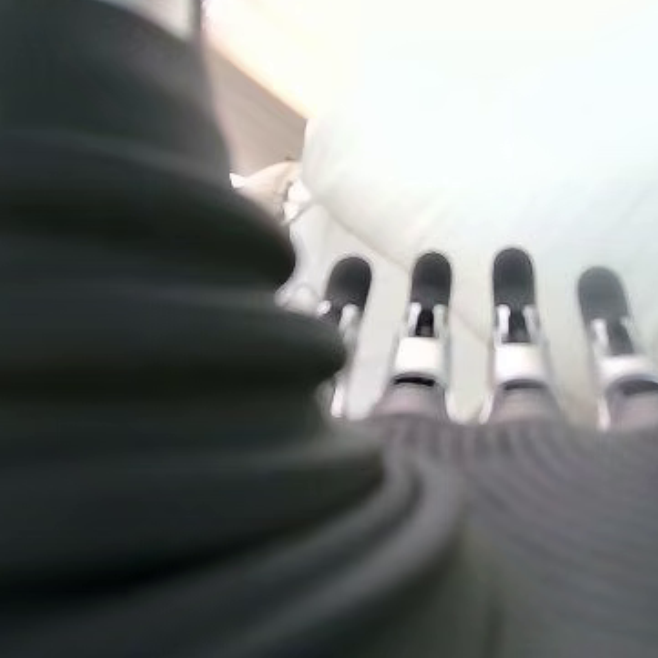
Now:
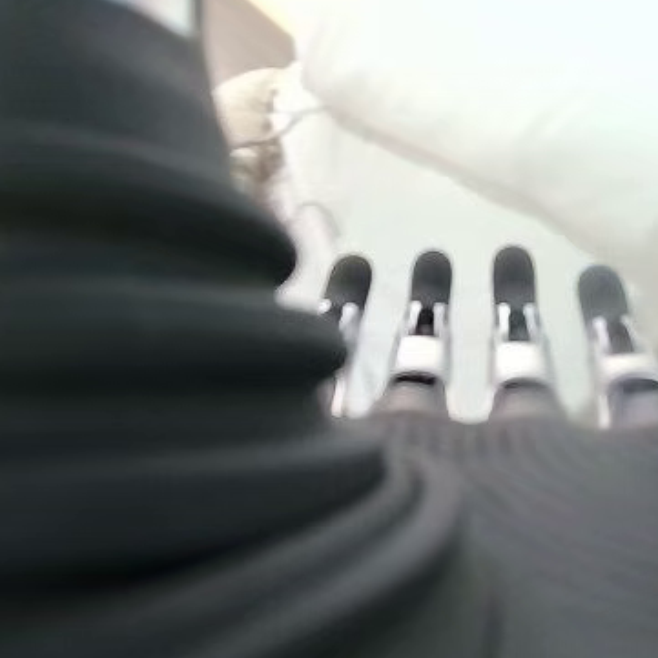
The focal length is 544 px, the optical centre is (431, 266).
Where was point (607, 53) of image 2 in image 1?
[466, 201]
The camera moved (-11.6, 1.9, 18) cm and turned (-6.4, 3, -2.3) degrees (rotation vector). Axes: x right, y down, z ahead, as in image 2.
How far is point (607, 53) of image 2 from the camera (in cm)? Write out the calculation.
In image 1: (466, 201)
Lens distortion: small
Without the rotation = (466, 201) rotated by (6.4, -3, 2.3) degrees = (442, 139)
Parallax in x = 442 - 607 = -165 px
Pixels from centre = 442 - 431 = 11 px
Depth = (focal length * move right - pixels from centre * move ahead) / parallax = (544 * (-11.6) - 11 * 18) / (-165) = (-6310.4 - 198) / (-165) = -6508.4 / (-165) = 39.4 cm
